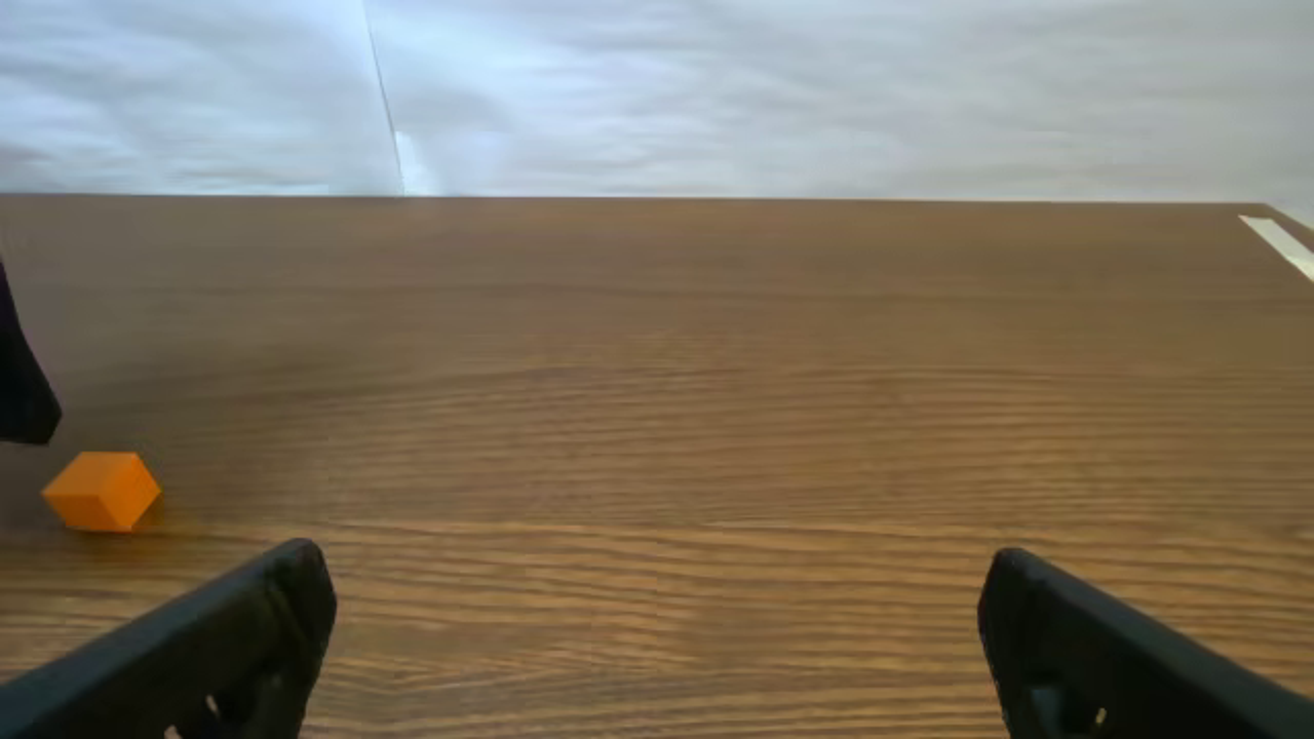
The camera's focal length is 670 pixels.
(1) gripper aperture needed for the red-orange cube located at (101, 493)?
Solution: 4.3cm.
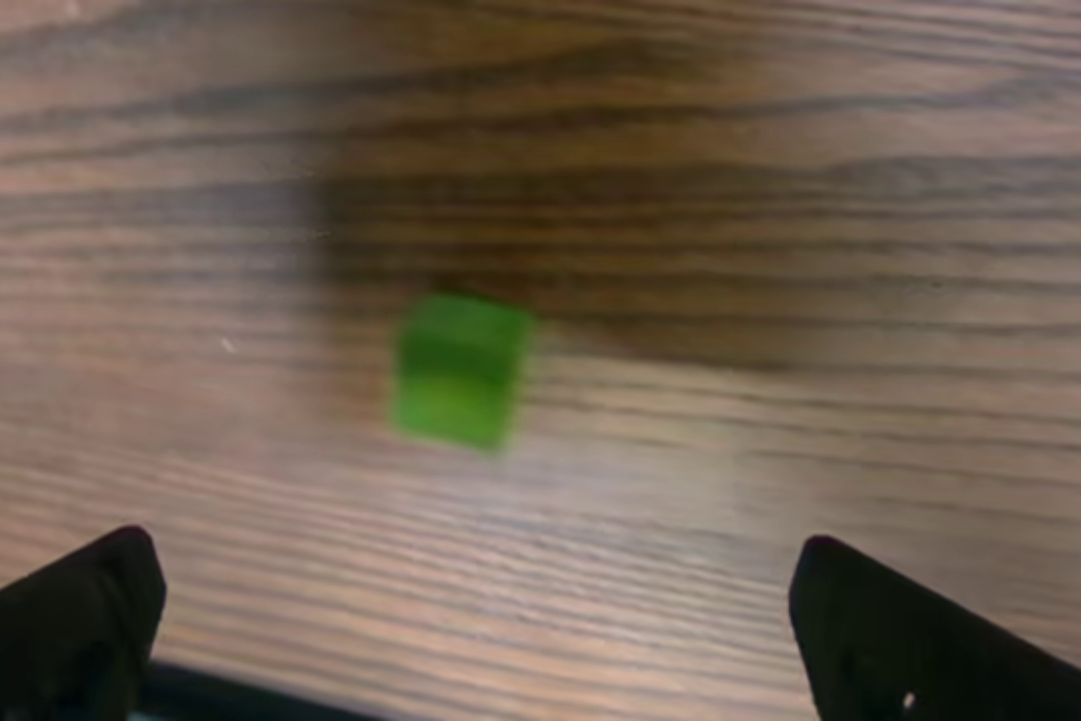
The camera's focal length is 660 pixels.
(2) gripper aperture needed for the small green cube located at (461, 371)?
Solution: 2.8cm.
